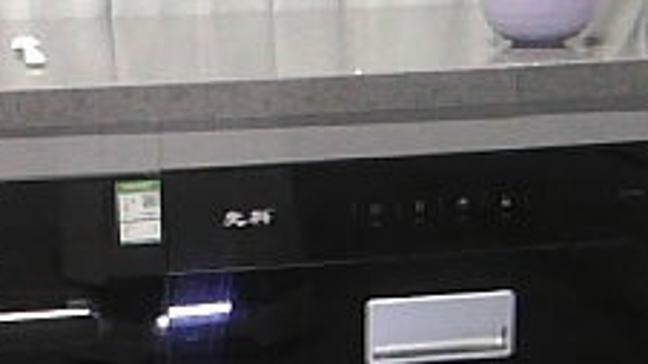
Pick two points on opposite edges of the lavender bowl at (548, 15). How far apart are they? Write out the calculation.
True size ~ 11.2 cm
Edge pixels: (486, 15), (592, 15)
Size in the image = 592 - 486 = 106 px
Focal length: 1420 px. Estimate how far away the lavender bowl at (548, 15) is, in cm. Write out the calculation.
Distance = focal length * true size / size in the image = 1420 * 11.2 / 106 = 150.0 cm
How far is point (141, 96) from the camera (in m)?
1.381
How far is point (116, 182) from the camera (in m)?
1.410
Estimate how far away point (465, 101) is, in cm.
143.0
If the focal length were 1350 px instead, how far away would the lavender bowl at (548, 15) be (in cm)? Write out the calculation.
Distance = focal length * true size / size in the image = 1350 * 11.2 / 106 = 142.6 cm
